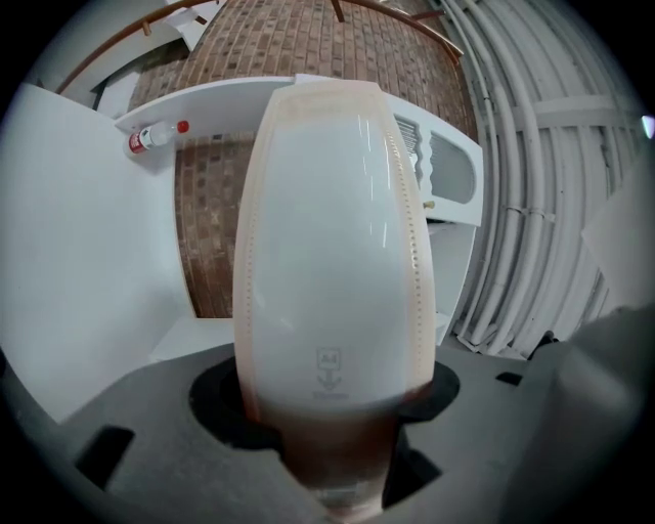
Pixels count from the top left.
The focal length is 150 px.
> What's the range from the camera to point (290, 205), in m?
approximately 0.083 m
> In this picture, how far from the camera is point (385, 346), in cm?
approximately 6.9 cm
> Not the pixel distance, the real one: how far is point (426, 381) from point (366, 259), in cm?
approximately 7.8 cm
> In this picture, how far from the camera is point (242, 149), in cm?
approximately 45.4 cm
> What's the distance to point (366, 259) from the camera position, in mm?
approximately 77 mm
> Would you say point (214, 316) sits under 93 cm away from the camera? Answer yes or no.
yes
